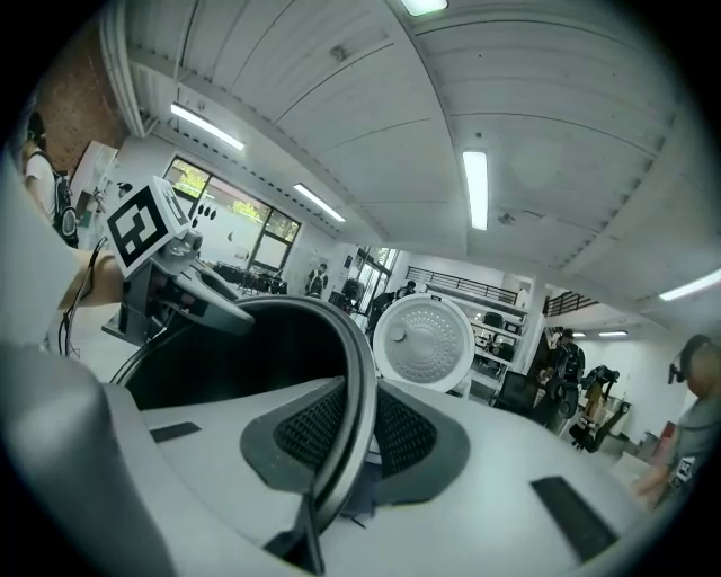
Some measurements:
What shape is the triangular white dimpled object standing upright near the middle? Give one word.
Round
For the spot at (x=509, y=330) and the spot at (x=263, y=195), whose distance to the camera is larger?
the spot at (x=263, y=195)
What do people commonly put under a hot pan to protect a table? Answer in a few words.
A trivet or heat-resistant mat
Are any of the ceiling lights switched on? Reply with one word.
Yes
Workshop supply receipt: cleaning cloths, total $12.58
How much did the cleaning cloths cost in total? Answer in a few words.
$12.58
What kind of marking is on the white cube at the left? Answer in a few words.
A black-and-white square fiducial marker
